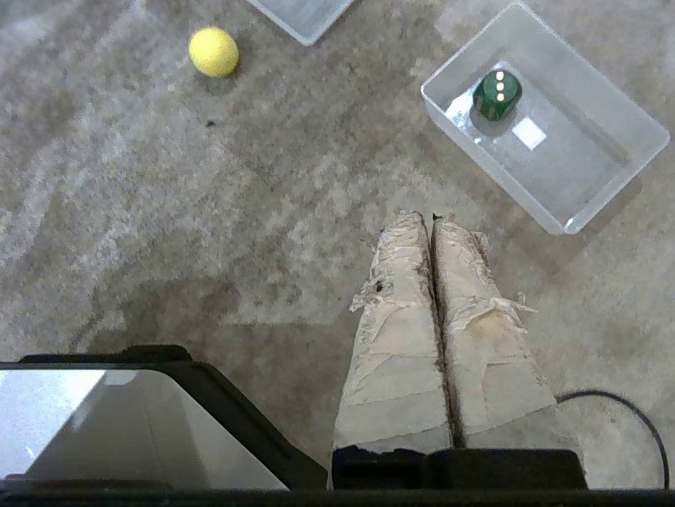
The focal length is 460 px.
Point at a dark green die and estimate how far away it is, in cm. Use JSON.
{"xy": [498, 91], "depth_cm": 59.4}
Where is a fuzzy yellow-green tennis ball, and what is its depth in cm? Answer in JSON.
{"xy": [211, 48], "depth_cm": 62.9}
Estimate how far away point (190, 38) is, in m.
0.69
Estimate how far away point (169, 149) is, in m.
0.67
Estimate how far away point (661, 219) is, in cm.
61.6
